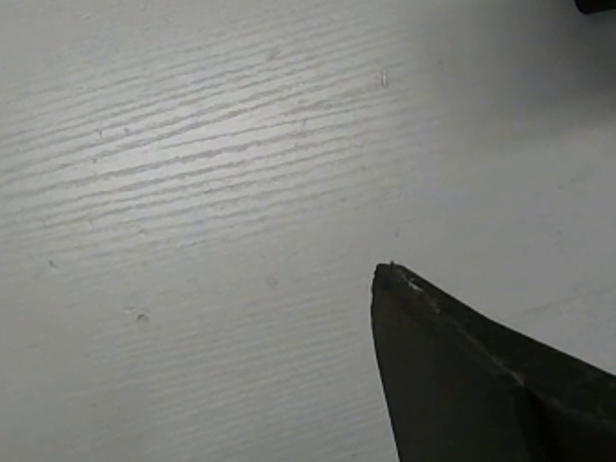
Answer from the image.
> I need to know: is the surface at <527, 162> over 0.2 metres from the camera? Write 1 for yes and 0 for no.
1
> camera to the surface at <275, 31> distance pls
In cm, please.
30.7 centimetres.
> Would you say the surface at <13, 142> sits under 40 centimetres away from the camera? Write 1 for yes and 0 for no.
1
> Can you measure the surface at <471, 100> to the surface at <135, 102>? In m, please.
0.144 metres.
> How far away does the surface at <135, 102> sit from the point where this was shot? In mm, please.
293 millimetres.
